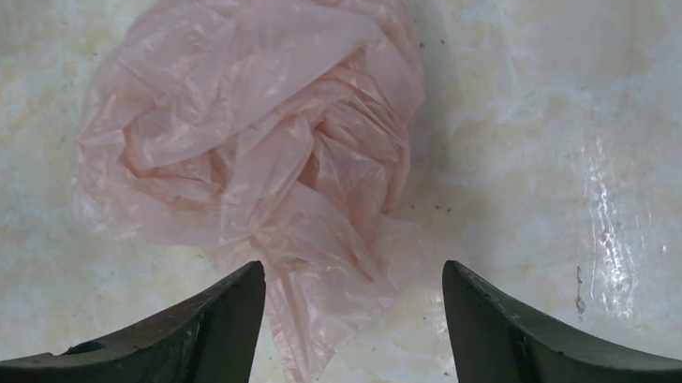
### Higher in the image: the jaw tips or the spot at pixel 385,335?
The jaw tips

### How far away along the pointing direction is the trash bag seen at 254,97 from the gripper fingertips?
2.7 inches

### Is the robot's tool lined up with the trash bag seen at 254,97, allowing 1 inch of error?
No

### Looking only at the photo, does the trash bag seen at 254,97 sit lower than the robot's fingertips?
No

